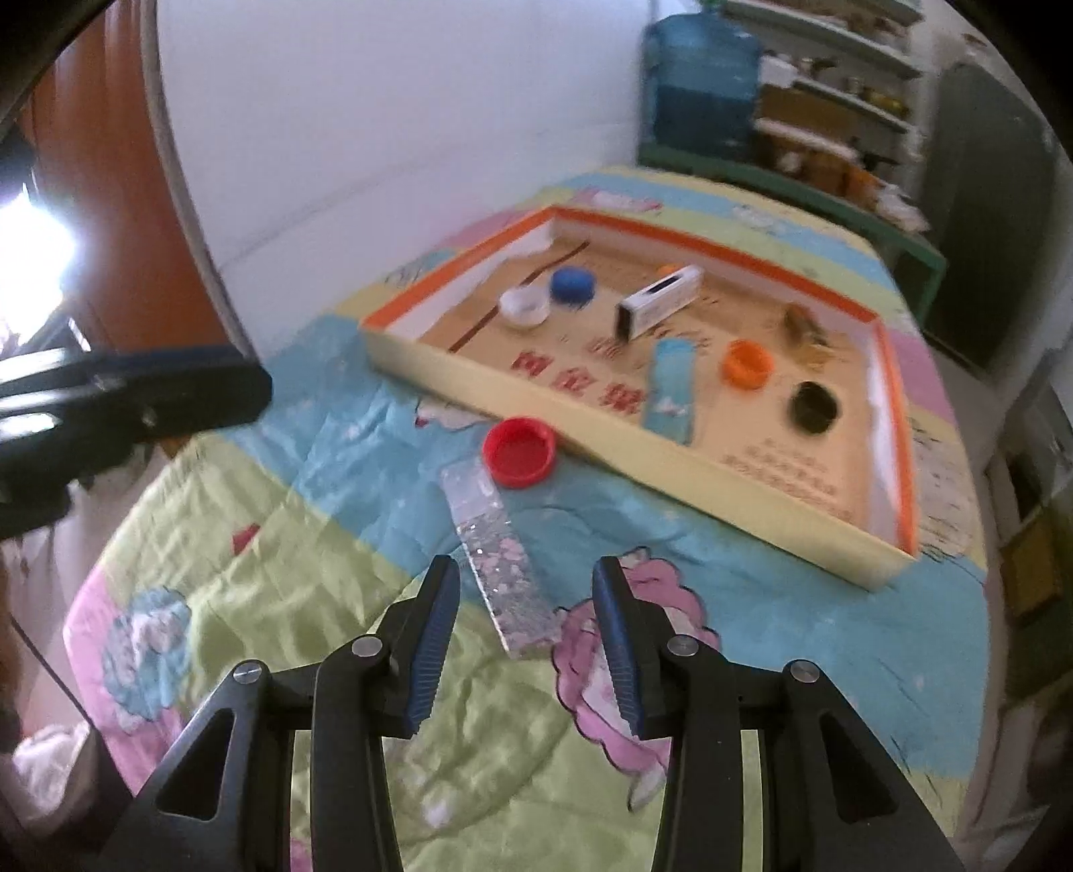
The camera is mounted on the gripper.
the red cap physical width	3.2 centimeters
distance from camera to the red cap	18.2 centimeters
